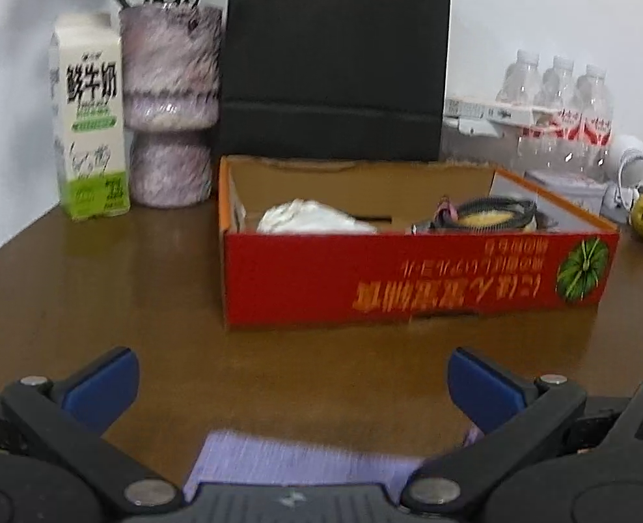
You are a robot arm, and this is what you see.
Now determine: the red box at <416, 282> or the crumpled white wad at <312, 217>, which is farther from the camera? -> the crumpled white wad
Which is further into the scene, the brown table at <140, 292> or the black paper bag at <338, 47>? -> the black paper bag
Checking: how far is the red box at <416, 282> from the purple cloth at <296, 461>? -> 16 centimetres
Please determine how far apart the milk carton at <91, 116> and the crumpled white wad at <312, 217> are. -> 28 centimetres
Depth difference? the point at <5, 94> vs. the purple cloth at <296, 461>. -> 37 centimetres
How distant is the black paper bag at <338, 47> from the brown table at <140, 292>? -> 34 centimetres
How far does the point at <509, 471> lie from the point of view of this shot? -> 7 centimetres
